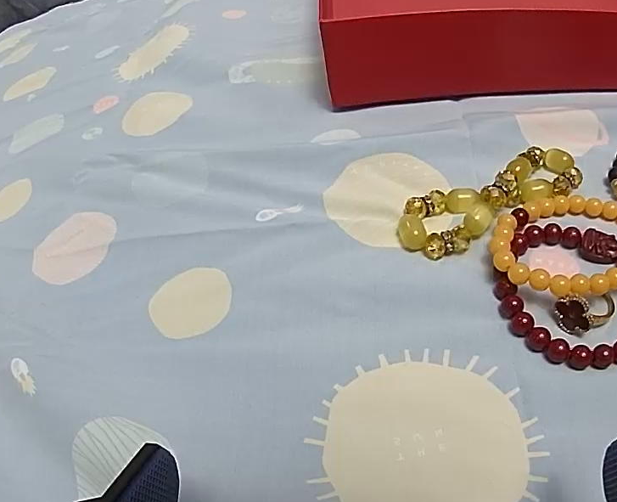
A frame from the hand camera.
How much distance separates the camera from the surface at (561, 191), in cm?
19.6cm
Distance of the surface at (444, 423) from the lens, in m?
0.145m
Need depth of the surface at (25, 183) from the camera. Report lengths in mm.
282mm
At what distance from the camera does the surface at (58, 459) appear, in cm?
15.9cm
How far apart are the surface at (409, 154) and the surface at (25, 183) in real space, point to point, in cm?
22.4cm
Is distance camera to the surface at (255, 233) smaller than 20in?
Yep
